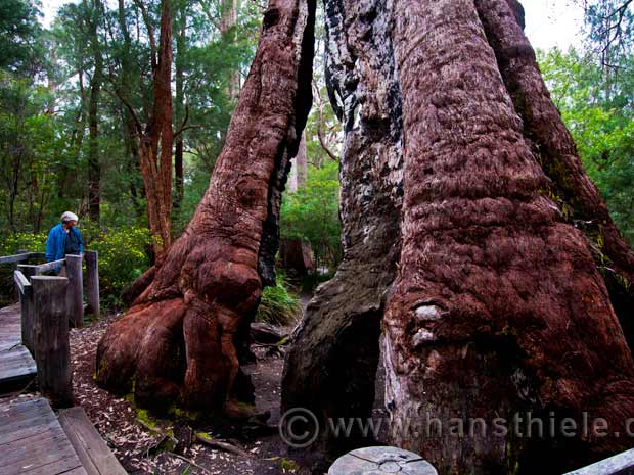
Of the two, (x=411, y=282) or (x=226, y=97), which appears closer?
(x=411, y=282)

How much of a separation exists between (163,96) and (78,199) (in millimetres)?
6413

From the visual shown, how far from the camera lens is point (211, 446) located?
13.0 feet

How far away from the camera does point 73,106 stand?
49.8 ft

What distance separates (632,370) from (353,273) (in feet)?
7.40

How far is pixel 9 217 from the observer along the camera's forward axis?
1074 cm

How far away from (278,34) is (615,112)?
1234 cm

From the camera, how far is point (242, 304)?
4.46 metres

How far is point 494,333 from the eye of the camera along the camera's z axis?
2.28 m

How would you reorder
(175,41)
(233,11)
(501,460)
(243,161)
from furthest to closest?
(233,11), (175,41), (243,161), (501,460)

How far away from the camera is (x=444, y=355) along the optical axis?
7.42ft

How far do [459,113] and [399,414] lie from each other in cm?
189

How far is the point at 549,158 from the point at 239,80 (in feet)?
58.3

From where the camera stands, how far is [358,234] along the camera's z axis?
4312 millimetres

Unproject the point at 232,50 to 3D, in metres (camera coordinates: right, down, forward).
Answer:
(-2.43, -5.40, 12.54)

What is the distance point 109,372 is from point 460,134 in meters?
4.13

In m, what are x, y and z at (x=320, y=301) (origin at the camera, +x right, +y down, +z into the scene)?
(0.03, 0.60, 4.05)

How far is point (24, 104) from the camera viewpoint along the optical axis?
11463 millimetres

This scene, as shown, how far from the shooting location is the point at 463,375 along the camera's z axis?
223cm

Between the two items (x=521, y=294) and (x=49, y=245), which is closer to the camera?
(x=521, y=294)

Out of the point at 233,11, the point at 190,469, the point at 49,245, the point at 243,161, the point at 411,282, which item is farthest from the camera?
the point at 233,11

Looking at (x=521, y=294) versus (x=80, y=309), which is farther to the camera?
(x=80, y=309)

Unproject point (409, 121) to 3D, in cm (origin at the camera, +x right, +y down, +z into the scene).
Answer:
(67, -84, 313)
